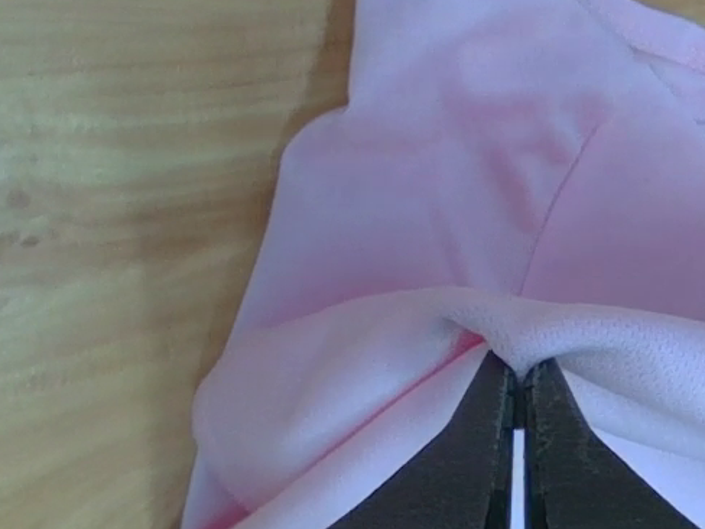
Guess how far the point at (x=204, y=18) is from the lens. (in millimeters)

approximately 254 mm

camera to the point at (x=470, y=41) distance pls
(in millimeters)

approximately 266 mm

Let me check the distance from the point at (x=204, y=18) to the point at (x=215, y=399). (in millimeters)

approximately 103 mm

